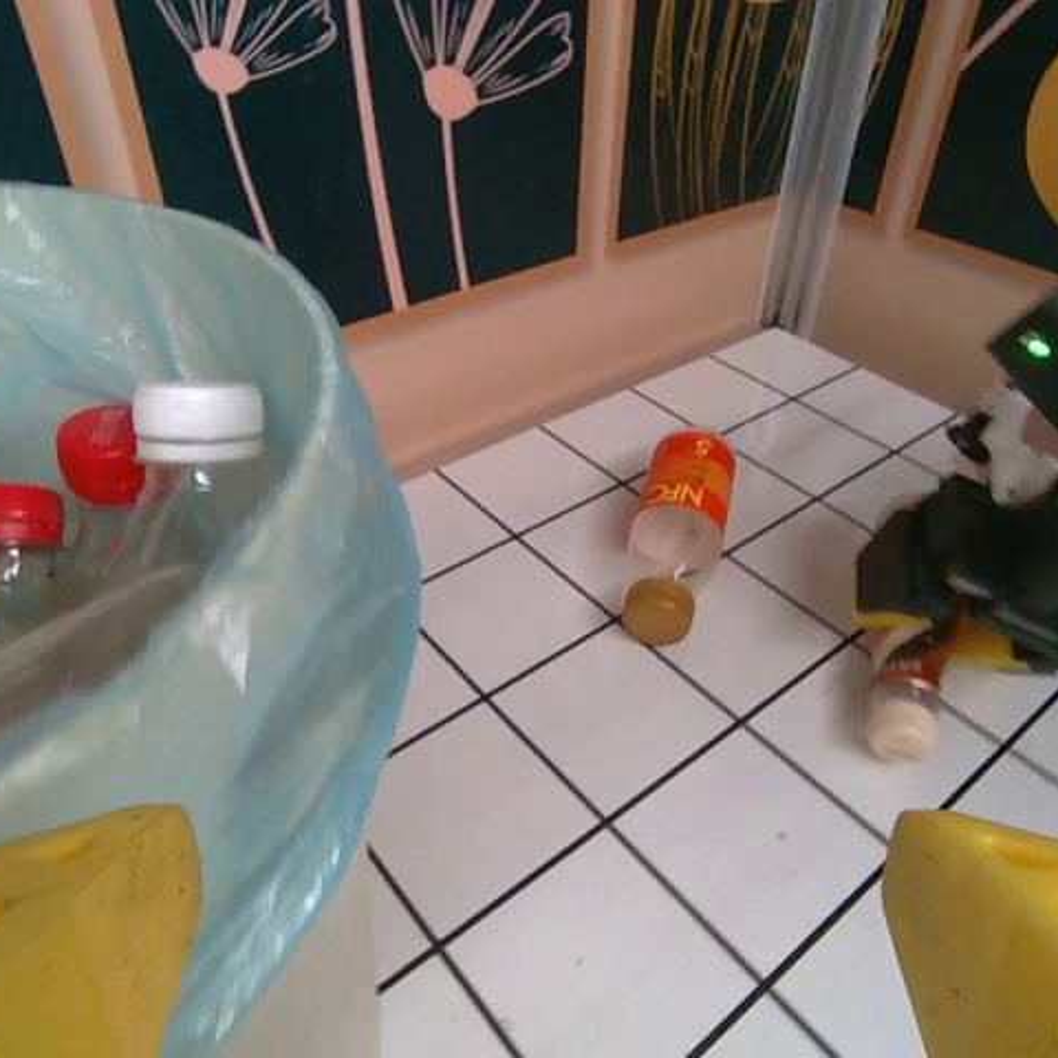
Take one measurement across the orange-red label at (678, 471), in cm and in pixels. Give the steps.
Actual size ≈ 5.4 cm
Edge pixels: (650, 464), (731, 485)
Size in pixels = √((731 − 650)² + (485 − 464)²) = 84 px
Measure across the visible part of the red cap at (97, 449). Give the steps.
Actual size ≈ 2.9 cm
Edge pixels: (88, 408), (110, 505)
Size in pixels = √((110 − 88)² + (505 − 408)²) = 99 px
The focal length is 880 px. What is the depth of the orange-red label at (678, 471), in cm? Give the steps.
Depth = focal length × actual size ÷ size in pixels = 880 × 5.4 ÷ 84 = 56.6 cm
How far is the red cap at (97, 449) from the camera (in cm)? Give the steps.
Depth = focal length × actual size ÷ size in pixels = 880 × 2.9 ÷ 99 = 25.8 cm
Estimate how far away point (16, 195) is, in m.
0.247
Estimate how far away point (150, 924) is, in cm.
8.4
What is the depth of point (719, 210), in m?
0.773
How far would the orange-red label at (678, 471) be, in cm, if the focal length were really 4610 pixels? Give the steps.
Depth = focal length × actual size ÷ size in pixels = 4610 × 5.4 ÷ 84 = 296.4 cm
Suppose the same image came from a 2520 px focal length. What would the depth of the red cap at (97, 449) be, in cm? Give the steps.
Depth = focal length × actual size ÷ size in pixels = 2520 × 2.9 ÷ 99 = 73.8 cm
